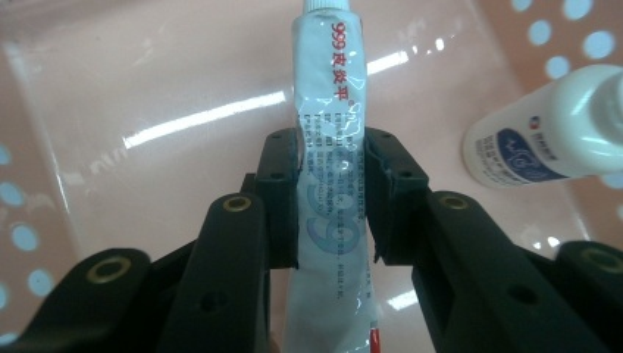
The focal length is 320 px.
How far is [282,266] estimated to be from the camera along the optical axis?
0.089 meters

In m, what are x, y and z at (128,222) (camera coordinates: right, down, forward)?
(-0.072, 0.018, 0.125)

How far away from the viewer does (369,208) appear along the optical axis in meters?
0.095

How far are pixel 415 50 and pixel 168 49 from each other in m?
0.106

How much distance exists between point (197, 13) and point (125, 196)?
8.2 centimetres

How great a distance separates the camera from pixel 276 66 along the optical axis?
0.136m

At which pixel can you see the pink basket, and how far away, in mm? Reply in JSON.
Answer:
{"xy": [149, 88], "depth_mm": 131}

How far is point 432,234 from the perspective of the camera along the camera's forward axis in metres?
0.073

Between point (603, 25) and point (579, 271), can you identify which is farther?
point (603, 25)

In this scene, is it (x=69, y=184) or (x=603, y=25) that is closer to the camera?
(x=603, y=25)

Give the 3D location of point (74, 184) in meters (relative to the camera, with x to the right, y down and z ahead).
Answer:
(-0.094, 0.003, 0.125)

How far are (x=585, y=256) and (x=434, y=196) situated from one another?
0.032 metres

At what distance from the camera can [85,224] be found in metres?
0.123

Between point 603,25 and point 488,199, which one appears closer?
point 603,25

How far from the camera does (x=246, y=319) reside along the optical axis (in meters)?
0.048

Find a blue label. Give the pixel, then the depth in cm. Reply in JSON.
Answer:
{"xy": [526, 156], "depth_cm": 10.0}

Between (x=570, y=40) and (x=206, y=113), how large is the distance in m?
0.138

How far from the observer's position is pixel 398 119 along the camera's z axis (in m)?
0.136

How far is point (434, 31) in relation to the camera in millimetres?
141
